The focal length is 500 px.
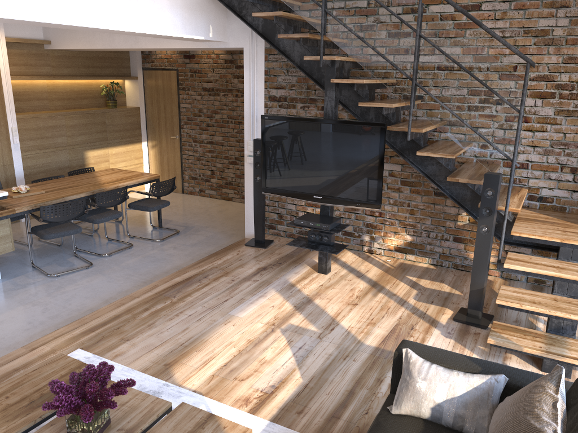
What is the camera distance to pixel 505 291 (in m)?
3.71

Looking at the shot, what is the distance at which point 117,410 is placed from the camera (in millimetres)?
2359

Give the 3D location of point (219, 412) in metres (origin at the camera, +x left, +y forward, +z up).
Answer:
(0.40, 2.88, -1.09)

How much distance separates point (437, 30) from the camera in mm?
3738

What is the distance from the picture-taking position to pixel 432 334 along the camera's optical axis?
3.82 metres

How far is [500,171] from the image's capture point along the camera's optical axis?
12.4 ft

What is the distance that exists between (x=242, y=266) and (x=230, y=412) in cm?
228

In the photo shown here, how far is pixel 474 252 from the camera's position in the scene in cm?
389

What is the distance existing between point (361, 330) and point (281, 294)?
89cm

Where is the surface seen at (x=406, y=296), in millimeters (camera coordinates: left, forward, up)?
(-1043, 4459, -648)

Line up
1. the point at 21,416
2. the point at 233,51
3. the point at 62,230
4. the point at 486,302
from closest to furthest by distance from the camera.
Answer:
1. the point at 21,416
2. the point at 486,302
3. the point at 62,230
4. the point at 233,51

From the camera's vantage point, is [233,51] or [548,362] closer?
[548,362]

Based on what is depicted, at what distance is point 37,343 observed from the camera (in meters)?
3.79

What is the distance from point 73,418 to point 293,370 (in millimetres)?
1525

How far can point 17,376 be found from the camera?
2.60 m

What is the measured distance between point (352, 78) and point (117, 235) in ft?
12.0

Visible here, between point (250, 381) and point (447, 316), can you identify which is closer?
point (250, 381)

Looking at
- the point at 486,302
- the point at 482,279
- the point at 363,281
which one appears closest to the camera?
the point at 482,279

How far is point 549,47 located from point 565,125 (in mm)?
679

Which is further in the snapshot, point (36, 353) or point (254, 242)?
point (254, 242)

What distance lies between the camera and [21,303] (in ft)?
15.2

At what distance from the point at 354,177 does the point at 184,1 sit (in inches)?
99.1

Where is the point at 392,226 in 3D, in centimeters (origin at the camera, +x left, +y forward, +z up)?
(-109, 532, -2)
